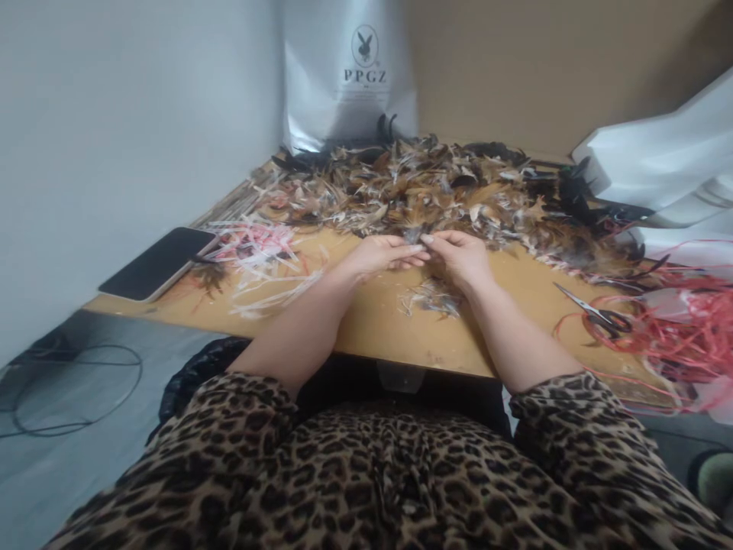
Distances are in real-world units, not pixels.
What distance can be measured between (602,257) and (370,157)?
49.1cm

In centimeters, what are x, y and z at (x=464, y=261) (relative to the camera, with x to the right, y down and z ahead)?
(12.5, -2.3, 29.6)

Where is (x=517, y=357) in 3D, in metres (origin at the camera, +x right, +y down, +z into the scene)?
(0.173, 0.126, 0.262)

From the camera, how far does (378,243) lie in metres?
0.333

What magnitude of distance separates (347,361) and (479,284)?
45.9 centimetres

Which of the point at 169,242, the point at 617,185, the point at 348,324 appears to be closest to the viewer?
the point at 348,324

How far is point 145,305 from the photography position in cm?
35.8

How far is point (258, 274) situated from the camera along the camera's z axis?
1.272 feet

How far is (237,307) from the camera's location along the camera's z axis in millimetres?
363

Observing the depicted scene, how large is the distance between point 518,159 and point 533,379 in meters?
0.689

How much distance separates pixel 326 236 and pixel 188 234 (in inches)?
8.87

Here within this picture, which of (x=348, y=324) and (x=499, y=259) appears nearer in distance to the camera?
(x=348, y=324)

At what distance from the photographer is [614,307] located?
372 mm

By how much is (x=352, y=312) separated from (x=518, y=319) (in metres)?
0.221

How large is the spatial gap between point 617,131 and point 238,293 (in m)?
0.959

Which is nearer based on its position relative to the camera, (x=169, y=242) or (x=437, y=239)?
(x=437, y=239)

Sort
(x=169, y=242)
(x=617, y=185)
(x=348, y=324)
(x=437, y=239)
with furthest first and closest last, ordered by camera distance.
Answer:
1. (x=617, y=185)
2. (x=169, y=242)
3. (x=348, y=324)
4. (x=437, y=239)

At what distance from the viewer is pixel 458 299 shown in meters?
0.374

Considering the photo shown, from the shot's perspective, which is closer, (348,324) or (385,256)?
(385,256)

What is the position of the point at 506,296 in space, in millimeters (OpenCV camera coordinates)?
(173, 36, 283)

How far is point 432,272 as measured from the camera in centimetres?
40.2

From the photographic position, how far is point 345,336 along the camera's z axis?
13.78 inches

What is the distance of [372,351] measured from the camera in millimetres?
332
